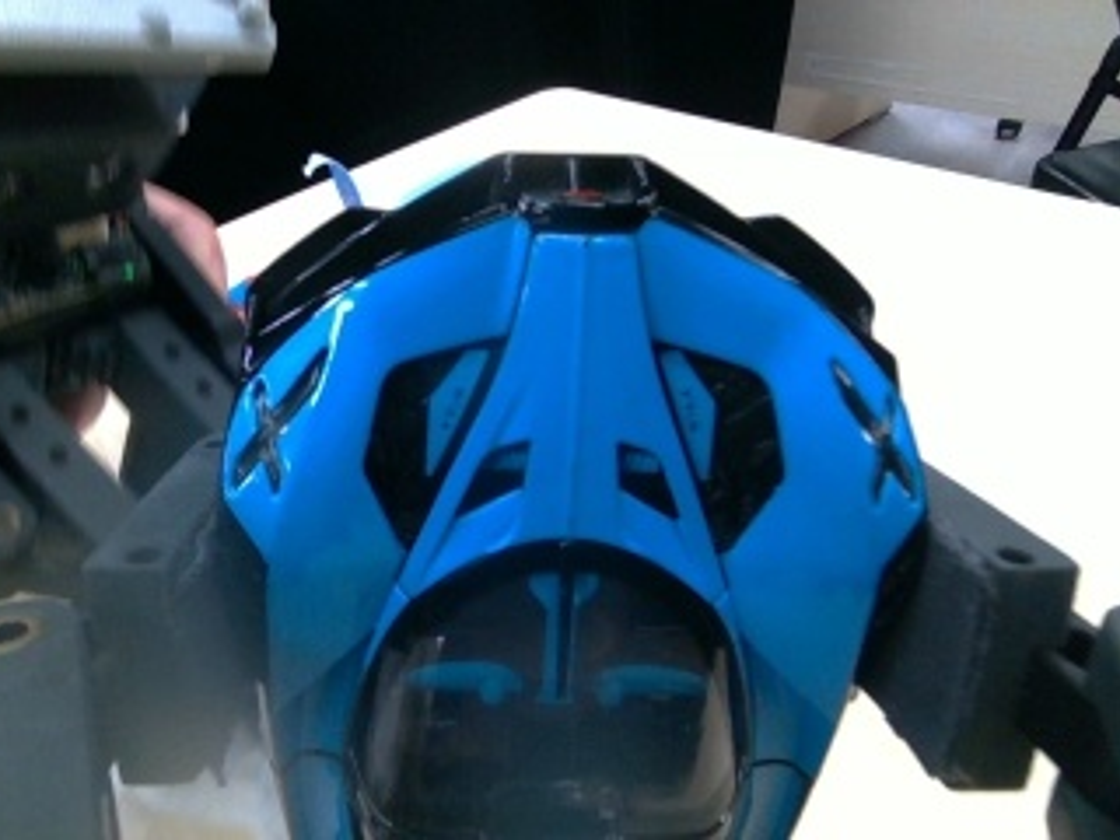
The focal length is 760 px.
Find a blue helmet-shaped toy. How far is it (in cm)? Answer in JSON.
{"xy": [575, 467], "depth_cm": 6.5}
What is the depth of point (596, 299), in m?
0.062
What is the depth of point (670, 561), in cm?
6.7
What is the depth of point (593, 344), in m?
0.063
